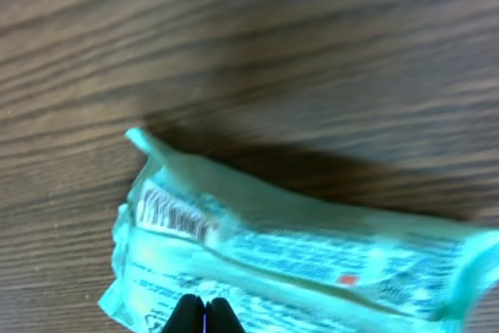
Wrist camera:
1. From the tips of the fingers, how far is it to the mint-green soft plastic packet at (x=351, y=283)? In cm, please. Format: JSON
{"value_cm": 5.9}
